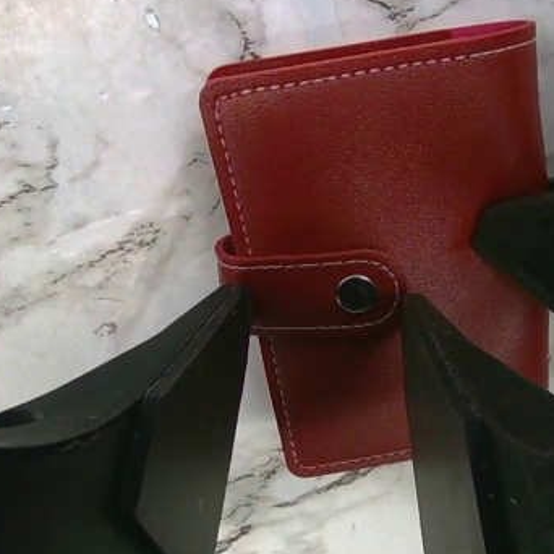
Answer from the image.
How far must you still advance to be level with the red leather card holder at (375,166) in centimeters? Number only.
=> 1.9
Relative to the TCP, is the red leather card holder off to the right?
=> yes
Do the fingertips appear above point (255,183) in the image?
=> no
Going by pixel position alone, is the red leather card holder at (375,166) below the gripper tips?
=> no
